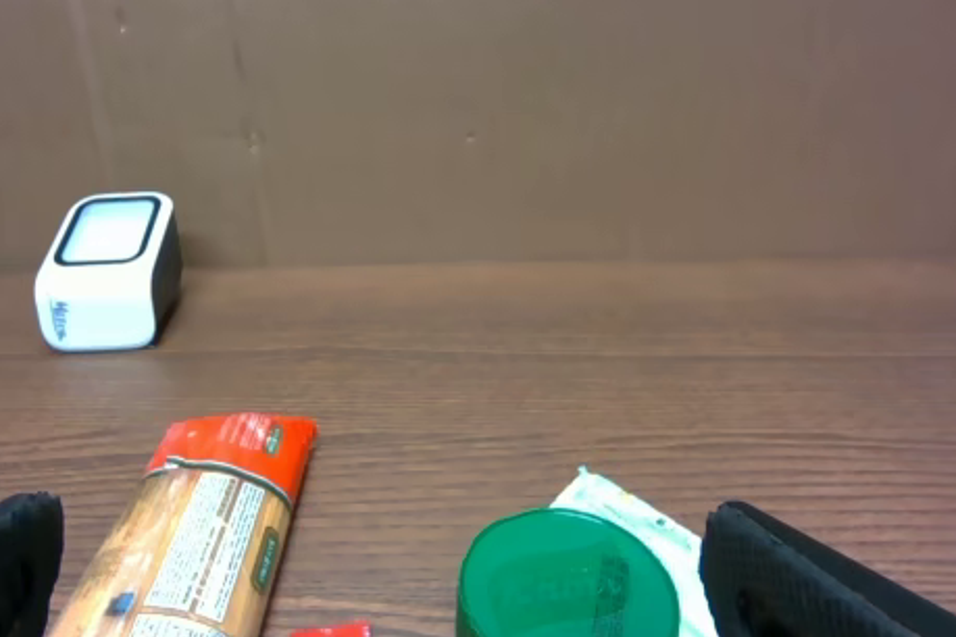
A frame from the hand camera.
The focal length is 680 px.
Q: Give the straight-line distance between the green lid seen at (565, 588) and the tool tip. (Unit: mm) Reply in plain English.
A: The distance from the fingertips to the green lid seen at (565, 588) is 128mm.
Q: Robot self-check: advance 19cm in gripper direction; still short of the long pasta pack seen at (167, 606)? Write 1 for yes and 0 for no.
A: 0
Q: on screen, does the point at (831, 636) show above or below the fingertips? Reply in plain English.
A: In the image, the point at (831, 636) is below the fingertips.
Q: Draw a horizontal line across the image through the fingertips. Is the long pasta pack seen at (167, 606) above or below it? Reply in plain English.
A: The long pasta pack seen at (167, 606) appears below the fingertips in the image.
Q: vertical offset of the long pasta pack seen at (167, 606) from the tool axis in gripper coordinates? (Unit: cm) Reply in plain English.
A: For the arm to point straight at the long pasta pack seen at (167, 606), its up/down shift in the gripper's frame is 15.1cm down.
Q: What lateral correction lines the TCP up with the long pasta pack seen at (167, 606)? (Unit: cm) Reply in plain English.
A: The sideways correction needed to align the end effector with the long pasta pack seen at (167, 606) is 8.3cm left.
